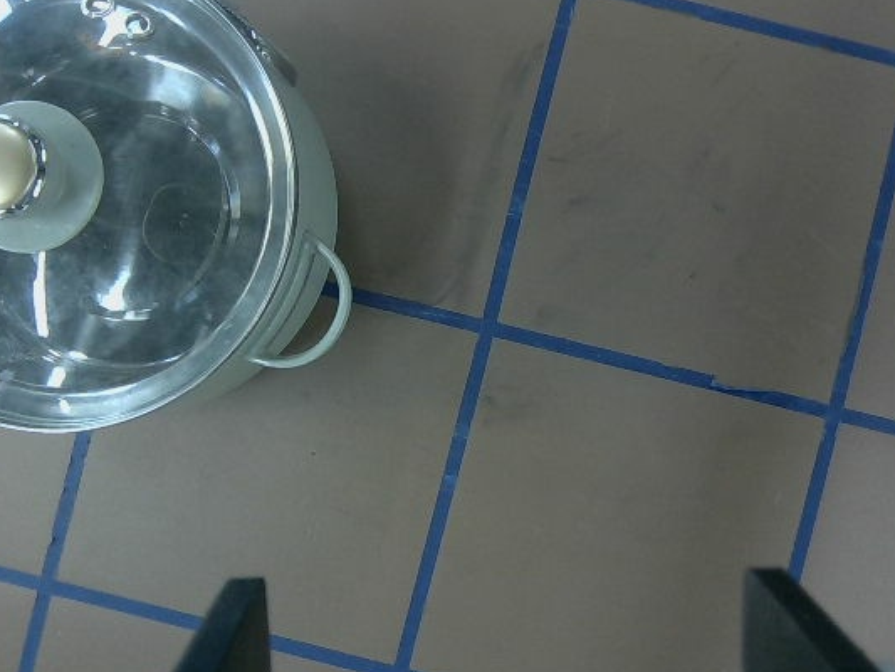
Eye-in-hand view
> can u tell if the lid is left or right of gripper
left
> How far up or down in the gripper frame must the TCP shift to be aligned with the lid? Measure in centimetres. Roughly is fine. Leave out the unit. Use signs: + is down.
-11
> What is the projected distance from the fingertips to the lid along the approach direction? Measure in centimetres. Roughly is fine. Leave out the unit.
21
